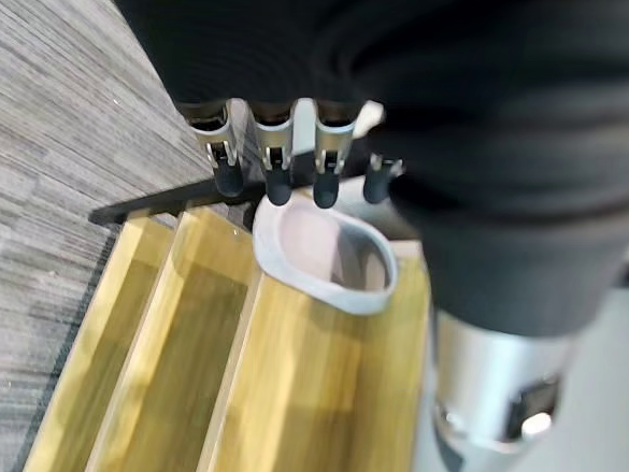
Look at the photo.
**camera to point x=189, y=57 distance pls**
6.9 cm

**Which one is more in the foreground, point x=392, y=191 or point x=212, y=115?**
point x=392, y=191

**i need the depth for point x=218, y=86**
7.7 cm

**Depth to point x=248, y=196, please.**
29.5 cm

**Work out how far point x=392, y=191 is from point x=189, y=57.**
4.8 cm

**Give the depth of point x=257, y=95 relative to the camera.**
7.8 cm

